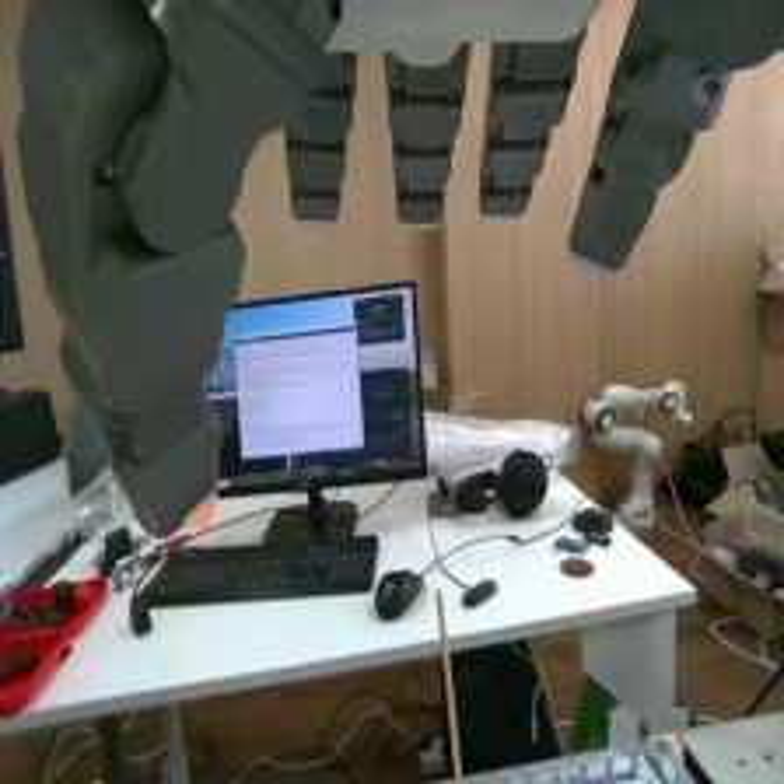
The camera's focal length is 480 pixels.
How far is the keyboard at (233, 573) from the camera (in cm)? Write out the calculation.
True span ≈ 43.4 cm
Edge pixels: (154, 579), (374, 564)
Span in pixels = √((374 − 154)² + (579 − 564)²) = 221 px
Distance from the camera = focal length × true span / span in pixels = 480 × 43.4 / 221 = 94.3 cm
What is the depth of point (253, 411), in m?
1.069
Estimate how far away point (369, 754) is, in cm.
155.2
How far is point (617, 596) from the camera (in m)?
0.775
